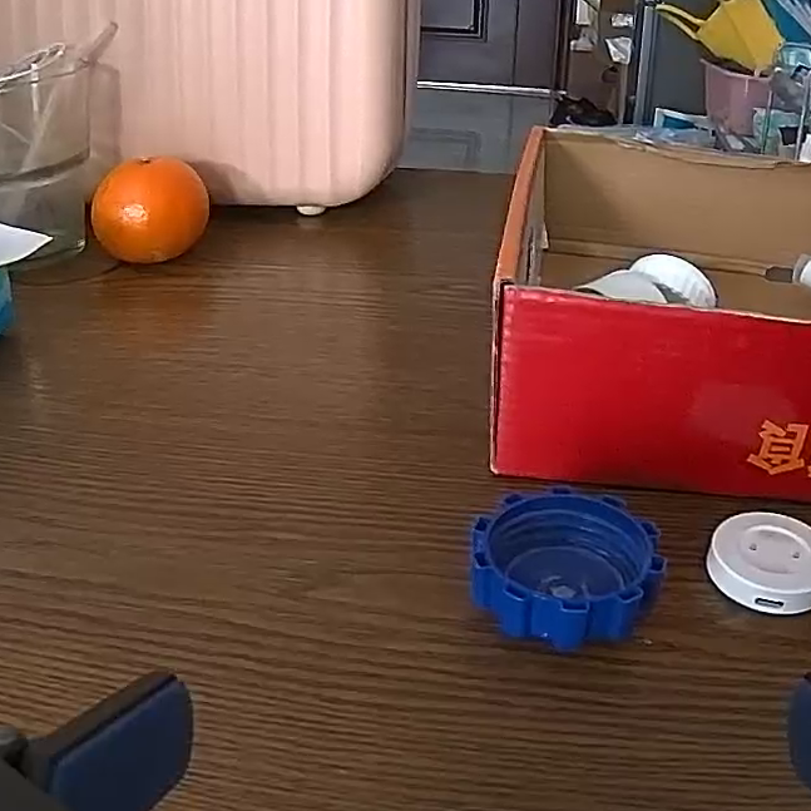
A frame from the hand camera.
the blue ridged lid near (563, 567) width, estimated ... 5.4 cm
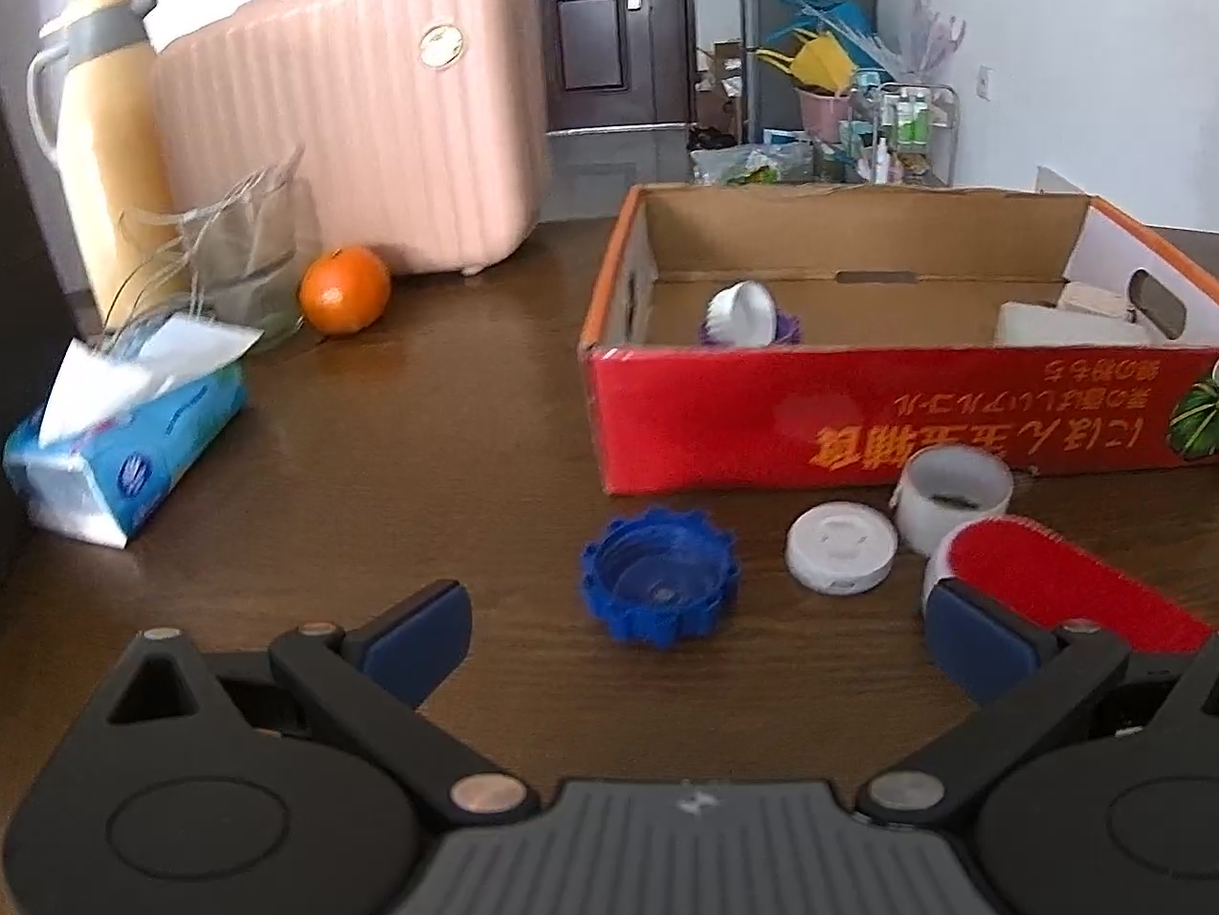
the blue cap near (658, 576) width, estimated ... 5.3 cm
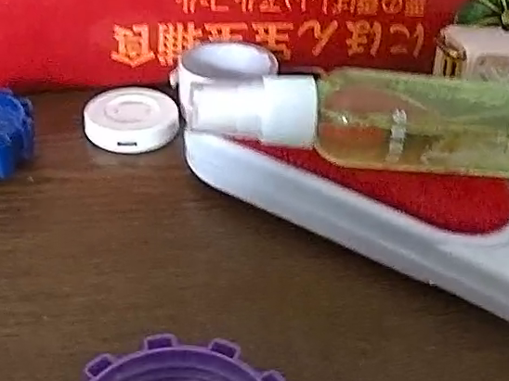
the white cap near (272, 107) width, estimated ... 1.9 cm
